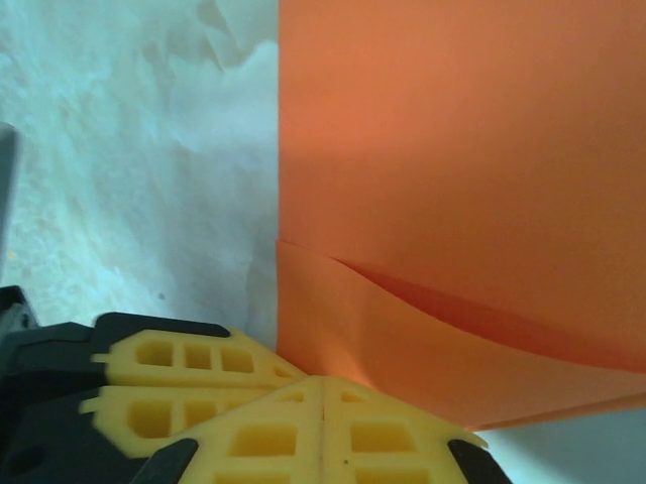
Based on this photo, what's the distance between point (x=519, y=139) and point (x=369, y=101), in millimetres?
33 millimetres
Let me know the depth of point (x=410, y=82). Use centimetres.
8.2 centimetres
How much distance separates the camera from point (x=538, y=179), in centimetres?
7.1 centimetres
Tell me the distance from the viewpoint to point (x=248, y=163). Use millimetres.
120 millimetres
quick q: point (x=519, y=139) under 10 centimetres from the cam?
Yes
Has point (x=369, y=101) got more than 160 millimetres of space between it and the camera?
No
